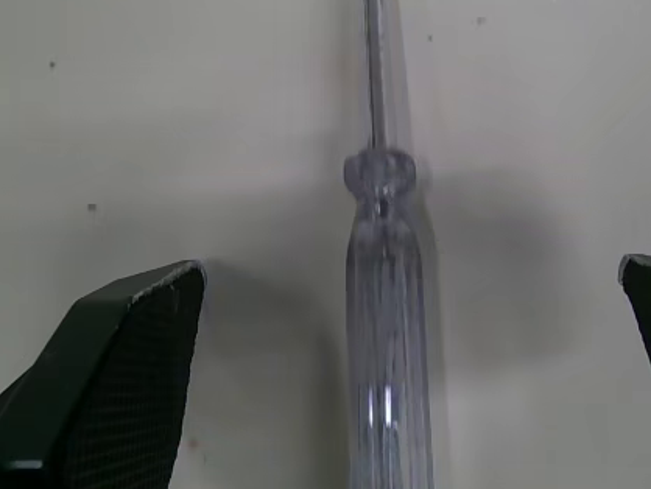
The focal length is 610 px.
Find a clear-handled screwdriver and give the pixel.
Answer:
(387, 368)

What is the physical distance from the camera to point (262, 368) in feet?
0.359

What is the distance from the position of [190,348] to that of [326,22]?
7.0cm

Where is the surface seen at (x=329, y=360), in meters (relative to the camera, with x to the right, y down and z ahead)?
(0.001, 0.021, 0.110)

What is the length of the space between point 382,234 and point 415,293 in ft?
0.038

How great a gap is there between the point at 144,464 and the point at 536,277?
0.077 meters

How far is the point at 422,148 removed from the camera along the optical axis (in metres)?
0.119

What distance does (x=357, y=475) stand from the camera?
9.8 centimetres

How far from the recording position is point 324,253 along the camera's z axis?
114 millimetres

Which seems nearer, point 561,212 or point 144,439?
point 144,439

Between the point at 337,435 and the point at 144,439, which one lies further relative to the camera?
the point at 337,435

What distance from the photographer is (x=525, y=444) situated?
0.109 metres

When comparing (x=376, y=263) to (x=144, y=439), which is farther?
(x=376, y=263)

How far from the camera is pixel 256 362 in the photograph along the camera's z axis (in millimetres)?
109

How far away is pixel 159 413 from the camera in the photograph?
0.081 meters

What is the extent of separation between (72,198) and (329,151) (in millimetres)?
48

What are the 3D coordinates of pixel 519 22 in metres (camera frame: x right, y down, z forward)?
(0.042, -0.048, 0.127)

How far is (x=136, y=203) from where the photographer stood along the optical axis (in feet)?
0.374
